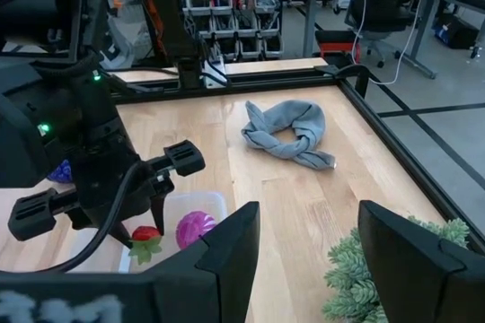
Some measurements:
In the image, the sideways direction toward the small strawberry at (x=146, y=238) for the gripper is left.
On the horizontal axis of the image, the green plant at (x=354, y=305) is positioned relative to the gripper on the right.
Considering only the image's vertical axis, the way the small strawberry at (x=146, y=238) lies from the green plant is up.
